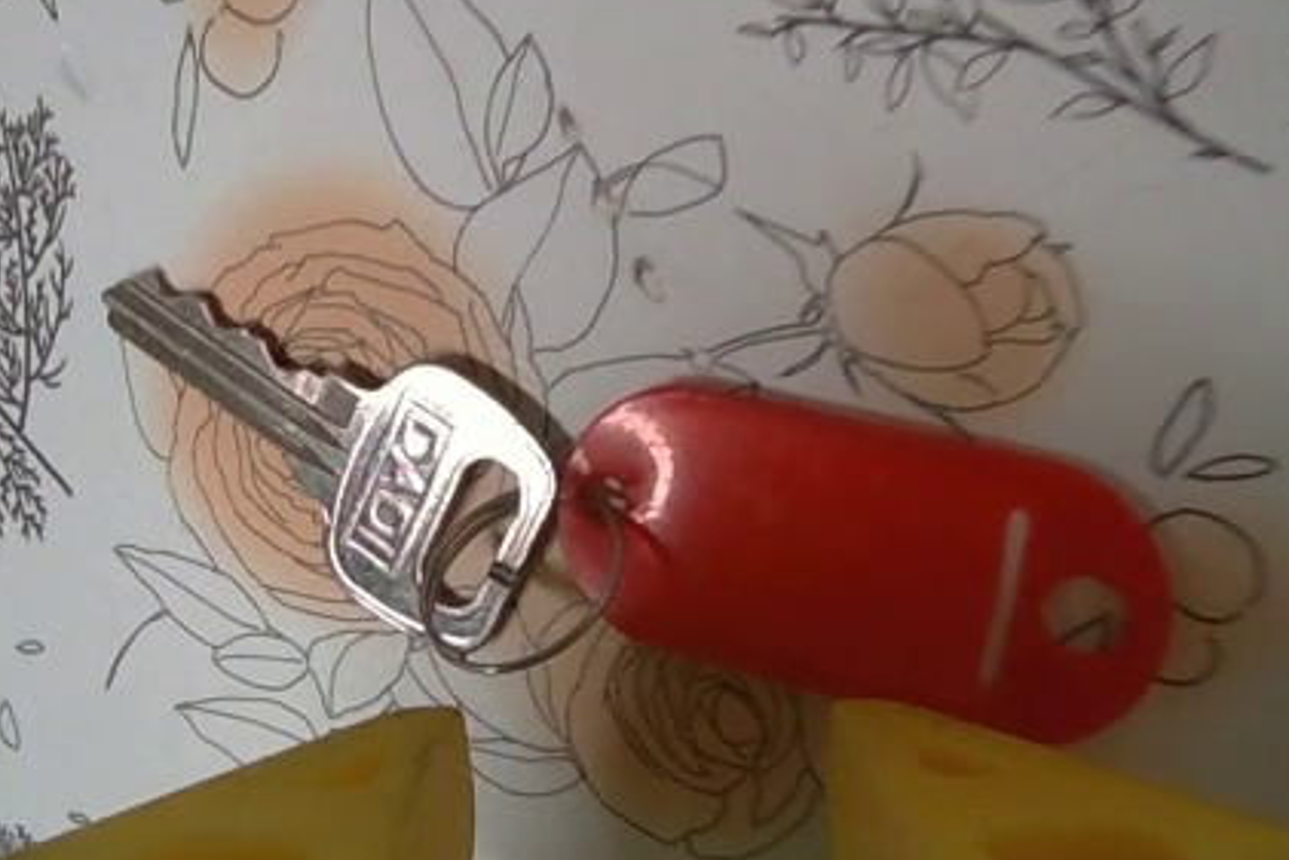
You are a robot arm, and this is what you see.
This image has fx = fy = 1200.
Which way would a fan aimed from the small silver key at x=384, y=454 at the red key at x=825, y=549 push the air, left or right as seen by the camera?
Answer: right
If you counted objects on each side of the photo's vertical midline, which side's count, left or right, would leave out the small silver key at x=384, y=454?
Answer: right
